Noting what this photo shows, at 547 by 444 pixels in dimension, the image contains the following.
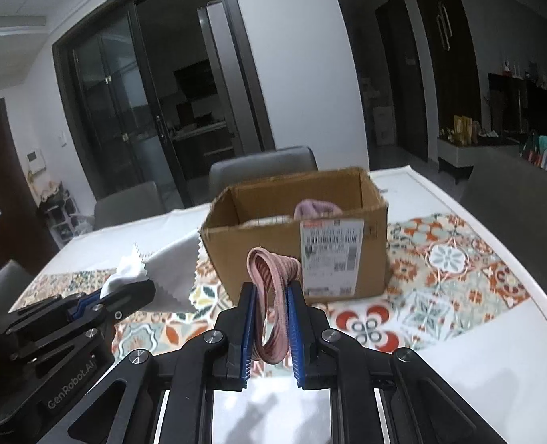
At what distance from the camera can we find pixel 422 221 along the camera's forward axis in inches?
17.79

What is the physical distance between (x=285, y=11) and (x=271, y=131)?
787 millimetres

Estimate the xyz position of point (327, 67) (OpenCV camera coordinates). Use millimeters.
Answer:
(319, -909, 1225)

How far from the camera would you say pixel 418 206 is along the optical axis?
0.506m

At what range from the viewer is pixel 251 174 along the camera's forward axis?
2.593 feet

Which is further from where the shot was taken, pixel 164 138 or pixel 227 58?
pixel 164 138

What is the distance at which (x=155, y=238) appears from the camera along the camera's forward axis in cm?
67.2

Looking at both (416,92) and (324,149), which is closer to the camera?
(324,149)

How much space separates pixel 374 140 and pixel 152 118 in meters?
2.900

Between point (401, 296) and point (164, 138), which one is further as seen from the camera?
point (164, 138)

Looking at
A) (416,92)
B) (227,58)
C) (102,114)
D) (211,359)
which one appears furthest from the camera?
(416,92)

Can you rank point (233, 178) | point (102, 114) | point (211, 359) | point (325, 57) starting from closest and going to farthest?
point (211, 359) < point (233, 178) < point (325, 57) < point (102, 114)

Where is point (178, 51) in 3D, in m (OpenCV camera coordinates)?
(-1.362, -2.483, 2.775)

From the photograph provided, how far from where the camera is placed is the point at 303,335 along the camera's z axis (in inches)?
3.00

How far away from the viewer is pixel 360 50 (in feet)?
9.230

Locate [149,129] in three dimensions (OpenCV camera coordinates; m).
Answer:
(-0.901, -0.676, 1.555)

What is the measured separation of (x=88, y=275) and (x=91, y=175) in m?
1.542

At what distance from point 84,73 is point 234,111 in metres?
1.353

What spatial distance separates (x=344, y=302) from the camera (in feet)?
1.109

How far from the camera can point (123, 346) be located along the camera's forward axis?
331 millimetres

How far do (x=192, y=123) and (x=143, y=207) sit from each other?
3138 millimetres

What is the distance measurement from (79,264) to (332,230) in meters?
0.821

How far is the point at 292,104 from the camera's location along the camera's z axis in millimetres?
1354
